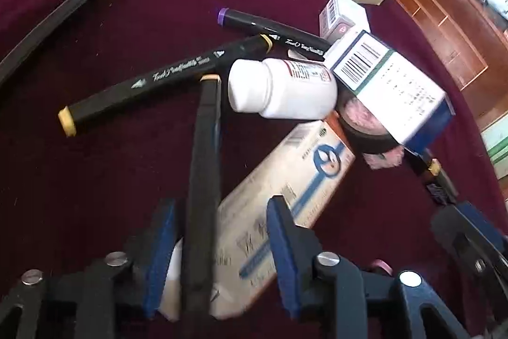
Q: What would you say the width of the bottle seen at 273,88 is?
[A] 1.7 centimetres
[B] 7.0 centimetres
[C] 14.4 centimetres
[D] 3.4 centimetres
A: D
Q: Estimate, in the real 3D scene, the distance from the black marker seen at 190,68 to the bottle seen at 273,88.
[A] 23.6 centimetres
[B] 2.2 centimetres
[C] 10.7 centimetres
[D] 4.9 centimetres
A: D
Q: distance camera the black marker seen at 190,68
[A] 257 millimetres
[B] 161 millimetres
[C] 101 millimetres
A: B
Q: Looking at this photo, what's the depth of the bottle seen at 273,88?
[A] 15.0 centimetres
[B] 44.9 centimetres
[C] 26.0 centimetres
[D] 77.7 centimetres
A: A
